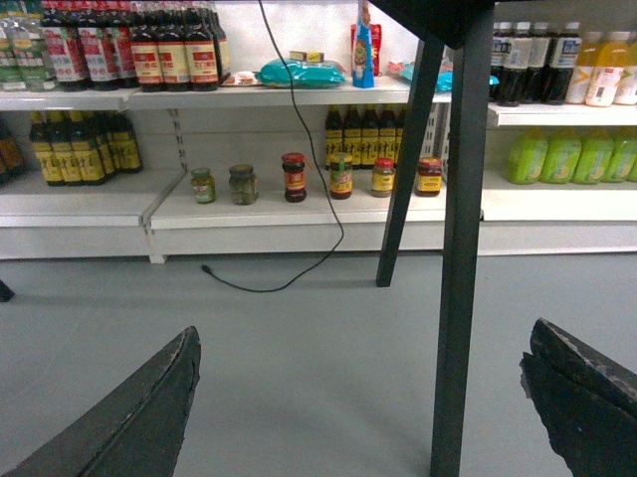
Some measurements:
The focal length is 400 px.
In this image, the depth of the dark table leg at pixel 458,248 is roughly 510 millimeters.
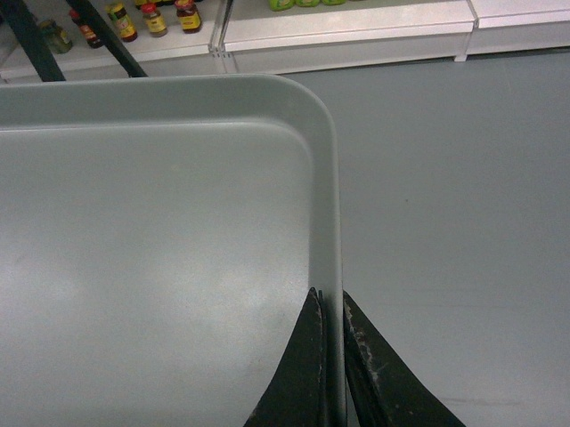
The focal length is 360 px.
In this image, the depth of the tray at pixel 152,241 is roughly 121 millimeters.
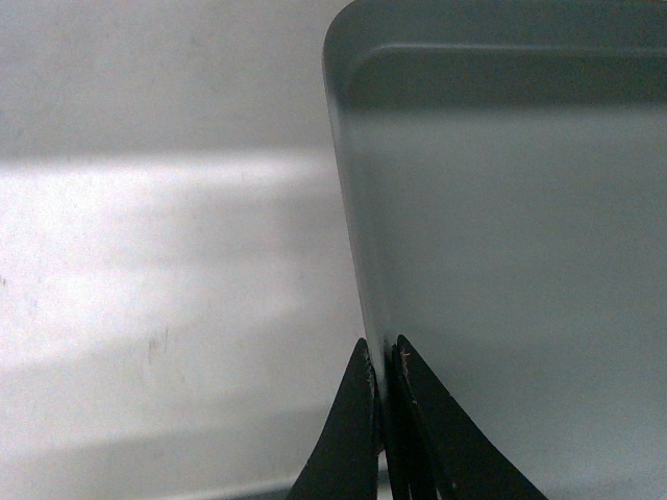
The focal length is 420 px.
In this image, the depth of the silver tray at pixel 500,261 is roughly 120 millimeters.
